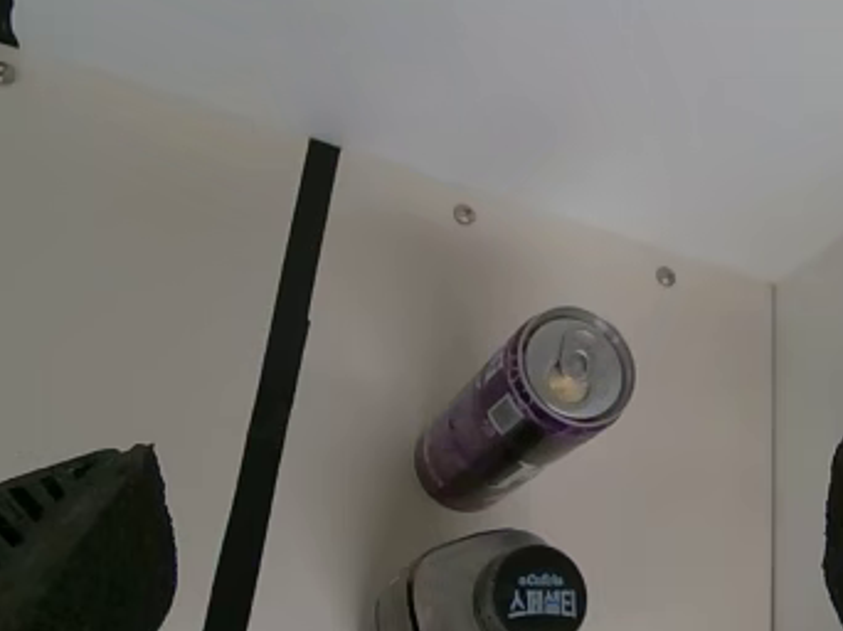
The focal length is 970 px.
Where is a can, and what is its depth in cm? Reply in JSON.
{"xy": [553, 385], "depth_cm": 40.2}
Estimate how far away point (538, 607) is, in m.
0.351
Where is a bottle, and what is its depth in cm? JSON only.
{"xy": [476, 624], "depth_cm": 35.8}
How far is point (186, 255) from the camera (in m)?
0.510
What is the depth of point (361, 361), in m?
0.531
